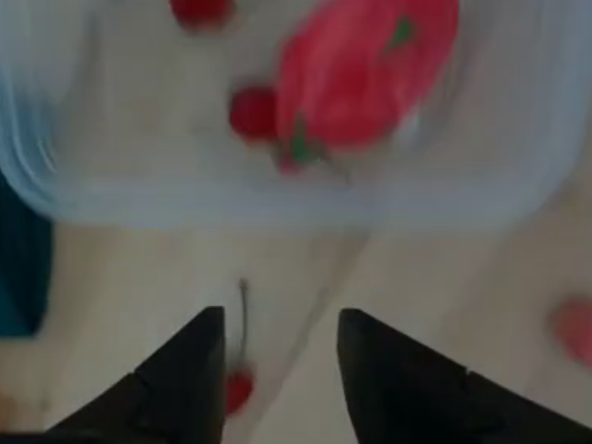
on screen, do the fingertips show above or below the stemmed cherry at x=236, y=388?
above

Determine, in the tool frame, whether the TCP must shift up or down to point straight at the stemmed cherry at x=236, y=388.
down

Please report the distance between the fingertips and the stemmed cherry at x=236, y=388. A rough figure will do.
13cm

